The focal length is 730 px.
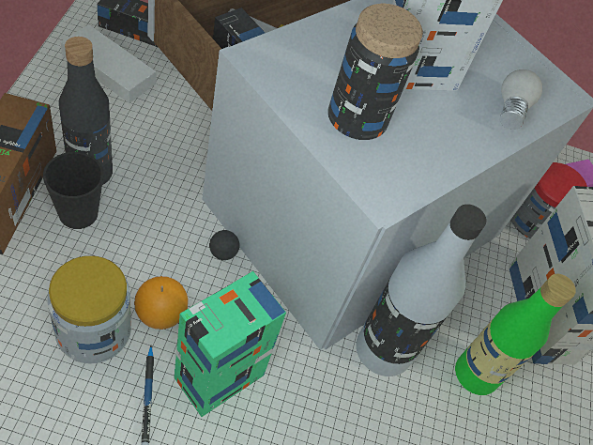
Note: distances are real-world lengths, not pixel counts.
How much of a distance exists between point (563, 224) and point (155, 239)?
1.712 ft

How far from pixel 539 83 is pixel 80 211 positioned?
0.566m

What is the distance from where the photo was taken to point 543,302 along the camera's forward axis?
75.9 cm

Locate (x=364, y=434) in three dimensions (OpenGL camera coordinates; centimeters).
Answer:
(8.1, -25.1, -86.5)

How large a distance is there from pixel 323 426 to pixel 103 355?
27.0 centimetres

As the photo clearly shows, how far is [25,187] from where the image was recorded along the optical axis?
36.57 inches

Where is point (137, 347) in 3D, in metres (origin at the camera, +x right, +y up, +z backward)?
(-0.192, -0.151, -0.875)

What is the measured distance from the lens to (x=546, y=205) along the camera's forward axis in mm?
1011

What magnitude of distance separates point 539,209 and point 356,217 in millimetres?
419

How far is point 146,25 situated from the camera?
1.131 meters

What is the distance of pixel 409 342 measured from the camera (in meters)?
0.828

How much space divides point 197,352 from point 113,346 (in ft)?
0.488

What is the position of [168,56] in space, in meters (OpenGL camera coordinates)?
(-0.167, 0.216, -0.946)

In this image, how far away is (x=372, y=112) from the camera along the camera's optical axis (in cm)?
70.6

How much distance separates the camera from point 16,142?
89.3 centimetres

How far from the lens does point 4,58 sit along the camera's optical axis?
2072mm

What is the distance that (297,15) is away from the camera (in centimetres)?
103.7
